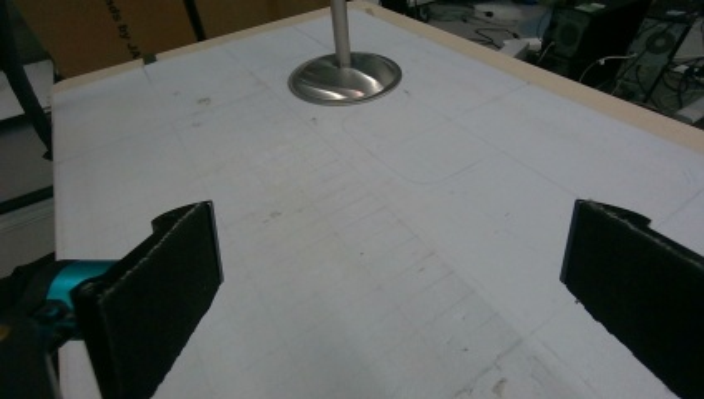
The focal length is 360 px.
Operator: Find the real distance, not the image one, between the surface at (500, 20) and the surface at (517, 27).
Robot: 0.14 metres
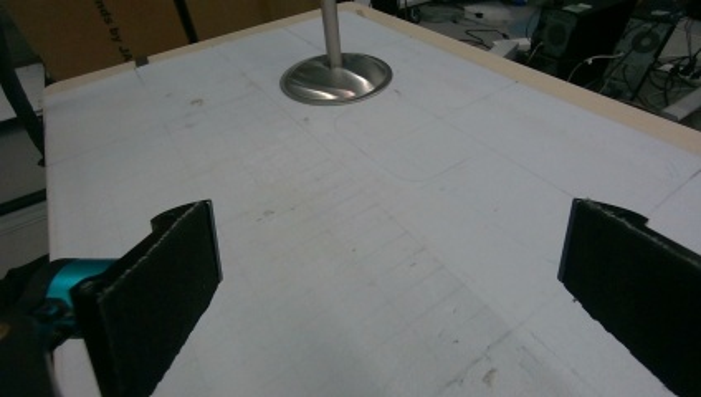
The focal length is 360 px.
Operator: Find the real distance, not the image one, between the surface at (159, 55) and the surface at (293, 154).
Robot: 0.40 metres
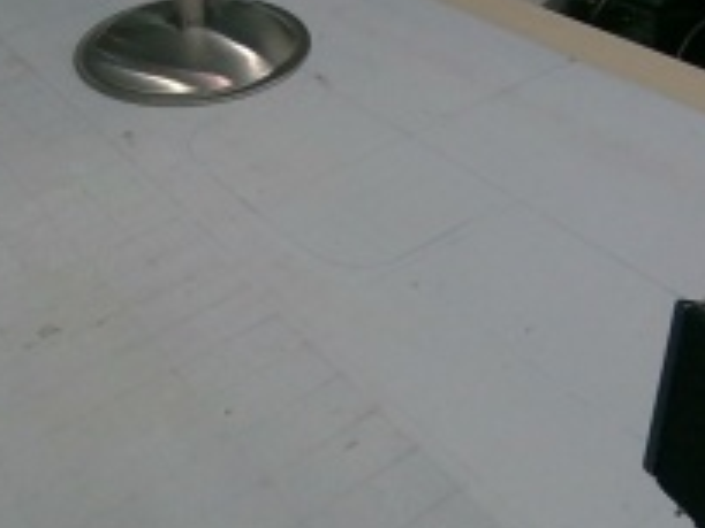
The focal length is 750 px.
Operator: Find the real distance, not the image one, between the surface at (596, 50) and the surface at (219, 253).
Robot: 0.28 metres
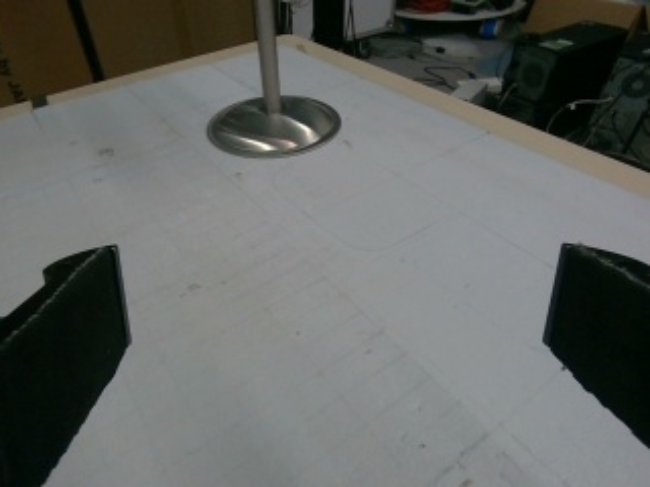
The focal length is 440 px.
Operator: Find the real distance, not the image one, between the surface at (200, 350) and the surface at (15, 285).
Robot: 0.16 metres
